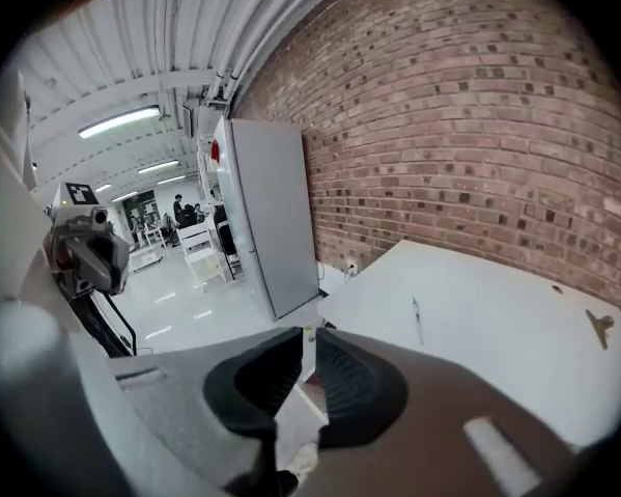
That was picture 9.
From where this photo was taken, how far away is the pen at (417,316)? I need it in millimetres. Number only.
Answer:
318
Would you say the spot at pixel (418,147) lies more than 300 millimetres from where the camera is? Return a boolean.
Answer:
true
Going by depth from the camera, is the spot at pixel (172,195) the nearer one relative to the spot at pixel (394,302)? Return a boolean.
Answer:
false
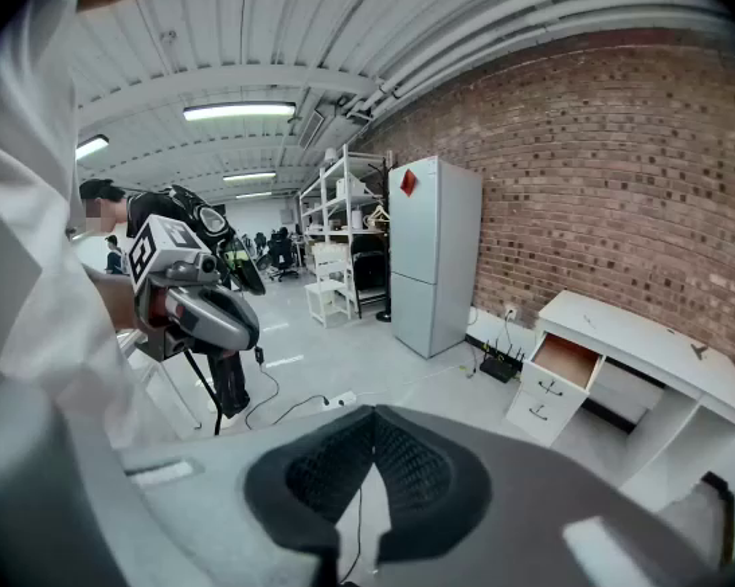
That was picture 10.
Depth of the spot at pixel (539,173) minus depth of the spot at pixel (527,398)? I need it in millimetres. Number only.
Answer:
156
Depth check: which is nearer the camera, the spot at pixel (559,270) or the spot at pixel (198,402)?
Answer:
spot at pixel (559,270)
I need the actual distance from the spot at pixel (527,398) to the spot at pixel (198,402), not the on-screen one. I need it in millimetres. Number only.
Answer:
2374
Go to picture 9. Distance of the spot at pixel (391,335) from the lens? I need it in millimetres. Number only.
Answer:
290
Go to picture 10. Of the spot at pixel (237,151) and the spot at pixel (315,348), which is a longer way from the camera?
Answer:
spot at pixel (237,151)
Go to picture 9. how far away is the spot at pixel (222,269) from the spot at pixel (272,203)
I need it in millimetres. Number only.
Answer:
1553
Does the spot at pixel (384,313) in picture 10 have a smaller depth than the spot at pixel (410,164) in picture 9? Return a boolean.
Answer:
false
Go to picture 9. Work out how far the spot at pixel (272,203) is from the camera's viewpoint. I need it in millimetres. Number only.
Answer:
1033
